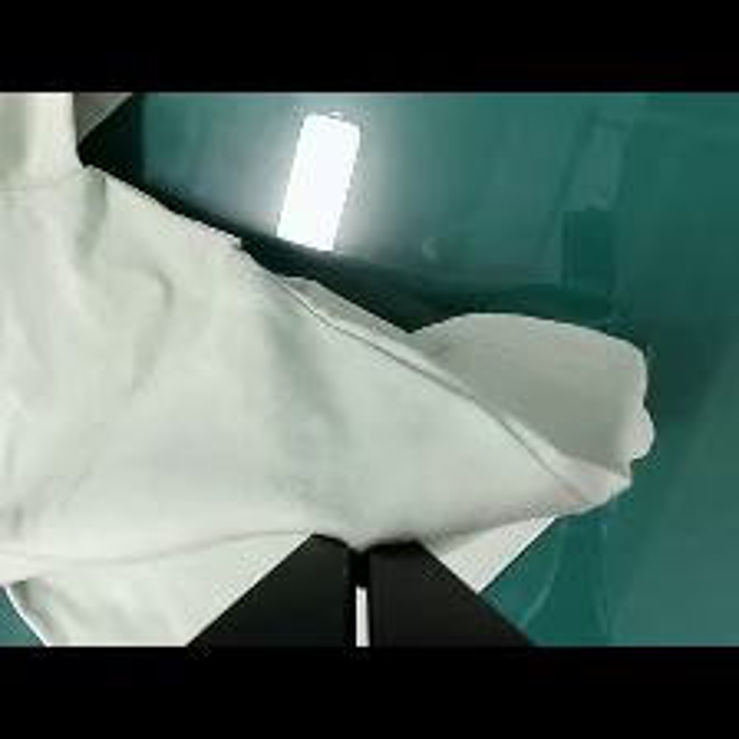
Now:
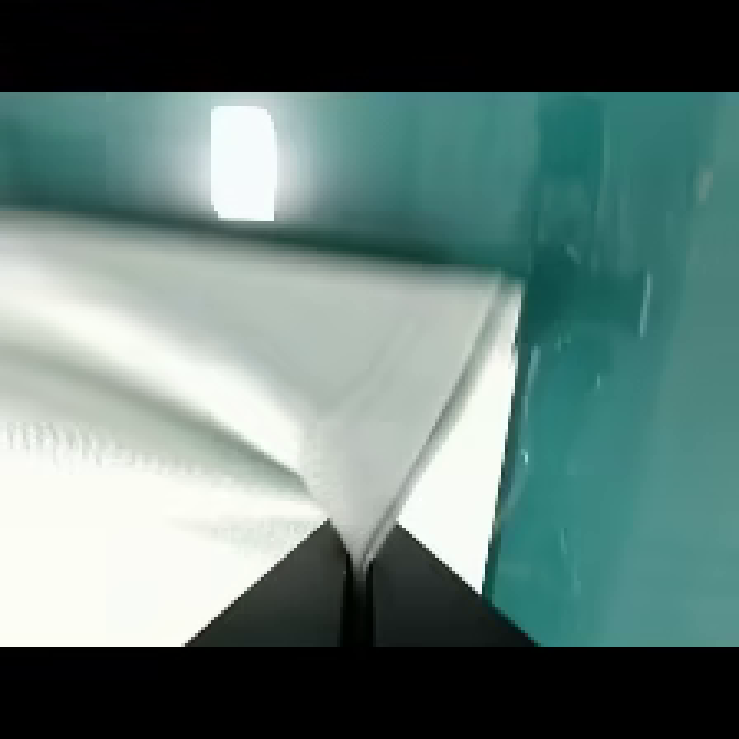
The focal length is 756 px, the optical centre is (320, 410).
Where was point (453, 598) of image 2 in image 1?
on the gripper
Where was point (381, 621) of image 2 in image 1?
on the gripper
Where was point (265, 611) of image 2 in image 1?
on the gripper
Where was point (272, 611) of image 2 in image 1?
on the gripper
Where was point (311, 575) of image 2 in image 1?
on the gripper
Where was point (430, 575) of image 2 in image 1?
on the gripper
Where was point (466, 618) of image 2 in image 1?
on the gripper
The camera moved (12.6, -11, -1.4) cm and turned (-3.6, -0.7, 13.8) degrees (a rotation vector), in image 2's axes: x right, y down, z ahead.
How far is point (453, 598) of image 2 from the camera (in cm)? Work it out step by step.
Same point in image 1: it moves with the camera, so can't triangulate
Depth by eye ~ 11.8 cm
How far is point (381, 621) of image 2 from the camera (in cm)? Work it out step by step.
Same point in image 1: it moves with the camera, so can't triangulate
Depth by eye ~ 11.7 cm
